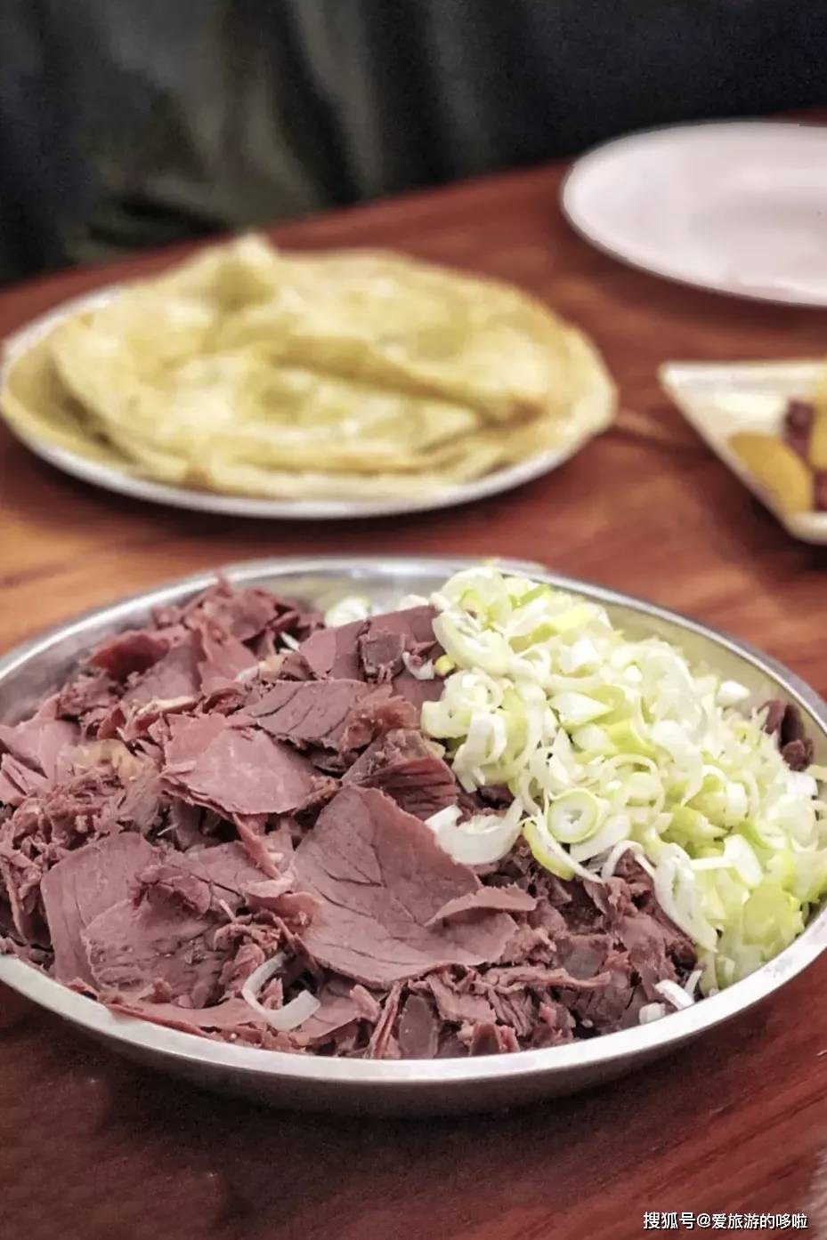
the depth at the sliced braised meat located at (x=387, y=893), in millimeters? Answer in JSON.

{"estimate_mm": 597}

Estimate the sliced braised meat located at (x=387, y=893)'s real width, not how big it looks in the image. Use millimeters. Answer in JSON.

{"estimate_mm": 62}

